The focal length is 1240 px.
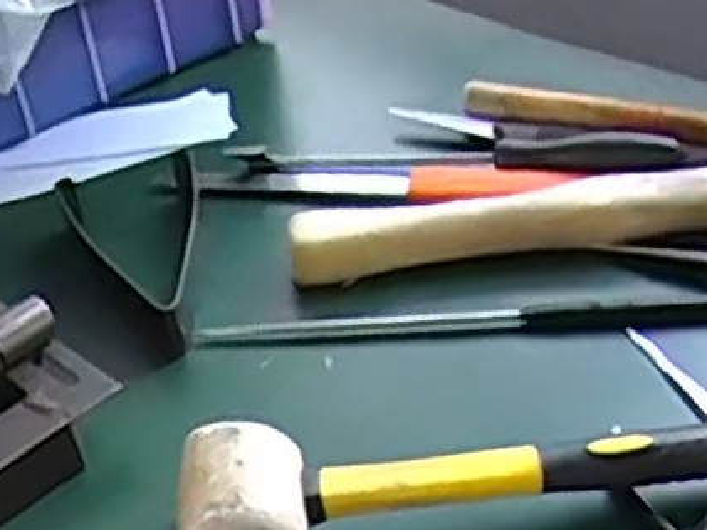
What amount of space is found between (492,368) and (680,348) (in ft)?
0.304

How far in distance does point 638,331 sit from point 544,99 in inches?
8.35

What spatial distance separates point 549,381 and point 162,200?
0.261 meters

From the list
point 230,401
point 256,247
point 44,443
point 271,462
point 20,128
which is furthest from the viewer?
point 20,128

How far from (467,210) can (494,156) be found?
0.250 feet

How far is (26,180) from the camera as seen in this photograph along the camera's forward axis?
2.505ft

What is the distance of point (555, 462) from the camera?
499 mm

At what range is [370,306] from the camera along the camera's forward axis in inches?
26.17

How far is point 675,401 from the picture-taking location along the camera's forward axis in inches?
22.30

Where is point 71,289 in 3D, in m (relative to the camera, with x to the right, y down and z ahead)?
(-0.154, 0.014, 0.681)

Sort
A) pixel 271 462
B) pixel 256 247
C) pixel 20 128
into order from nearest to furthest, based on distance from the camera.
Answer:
pixel 271 462, pixel 256 247, pixel 20 128

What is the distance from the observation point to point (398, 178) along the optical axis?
72.2 centimetres

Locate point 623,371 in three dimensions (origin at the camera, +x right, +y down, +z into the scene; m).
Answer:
(0.133, 0.052, 0.601)

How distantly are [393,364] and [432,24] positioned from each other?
38.1cm

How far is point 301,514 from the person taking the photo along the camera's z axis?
1.597ft

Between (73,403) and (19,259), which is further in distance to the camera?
(19,259)

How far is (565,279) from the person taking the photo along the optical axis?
0.652 m

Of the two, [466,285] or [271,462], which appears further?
[466,285]

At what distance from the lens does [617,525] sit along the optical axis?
0.503 meters

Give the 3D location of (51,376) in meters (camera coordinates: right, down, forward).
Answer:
(-0.140, 0.052, 0.575)

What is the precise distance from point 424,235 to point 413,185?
0.213 feet

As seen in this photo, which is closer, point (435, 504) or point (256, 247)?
point (435, 504)

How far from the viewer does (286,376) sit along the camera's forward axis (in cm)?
61.5
